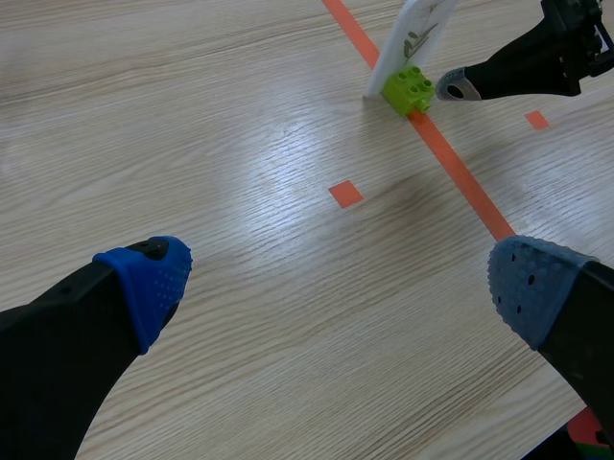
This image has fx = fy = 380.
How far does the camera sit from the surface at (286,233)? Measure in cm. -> About 27.5 cm
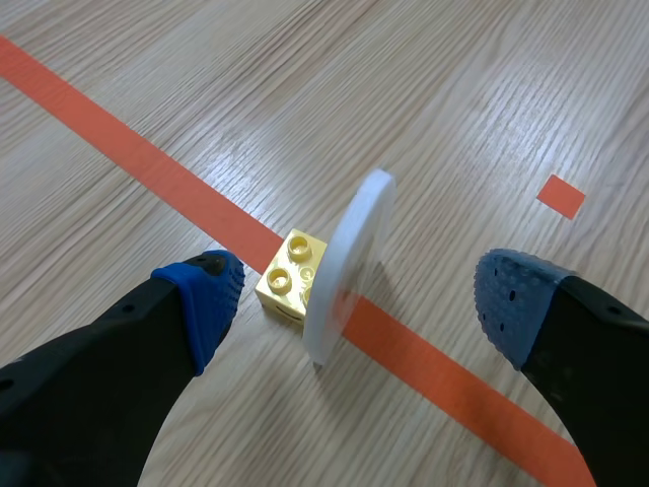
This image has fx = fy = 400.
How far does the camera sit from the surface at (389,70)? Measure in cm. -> About 23.5 cm
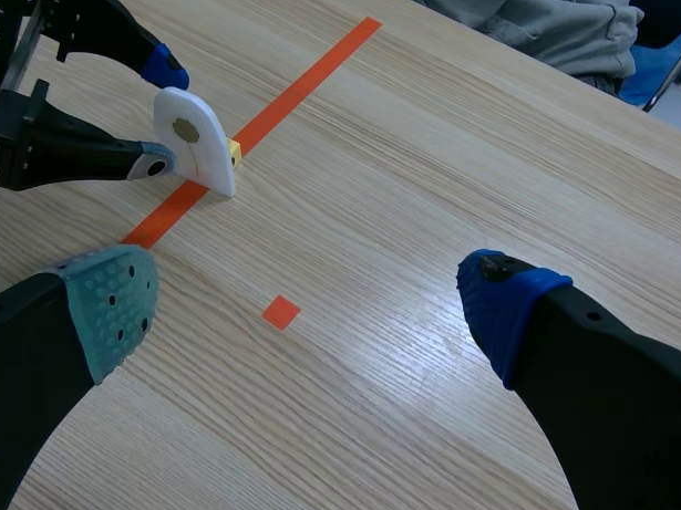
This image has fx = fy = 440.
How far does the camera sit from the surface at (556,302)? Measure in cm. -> About 8.4 cm
